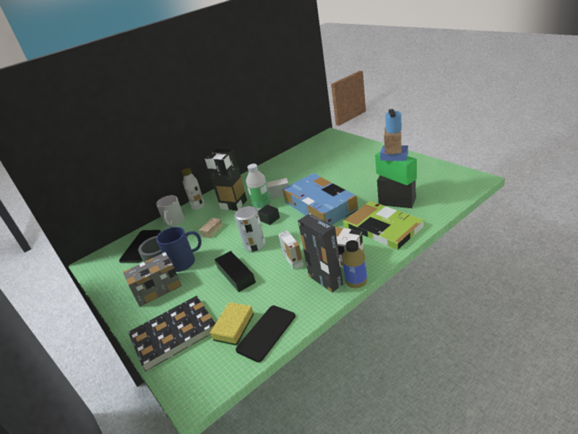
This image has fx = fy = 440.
Between the phone at (265, 333) and the box at (226, 179), how far is it? No need to be exact.
=> Somewhere around 0.6 m.
Estimate the real-world distance between point (228, 273) and the block at (397, 169). No need to be exact.
=> Looks like 0.6 m.
Tell me the distance between point (210, 170) and point (70, 396). No need to be exact.
=> Approximately 0.8 m.
Which object has the greater depth, the phone at (265, 333) or the box at (226, 179)?
=> The box is further away.
Tell me the distance between the camera and the block at (397, 169). No need to be exact.
=> That's 1.3 m.
What is the depth value of point (316, 242)? No need to be exact.
=> The camera is 1.0 m from point (316, 242).
Check whether the distance from the camera to point (70, 396) exceeds 2 m. Return a boolean.
=> False
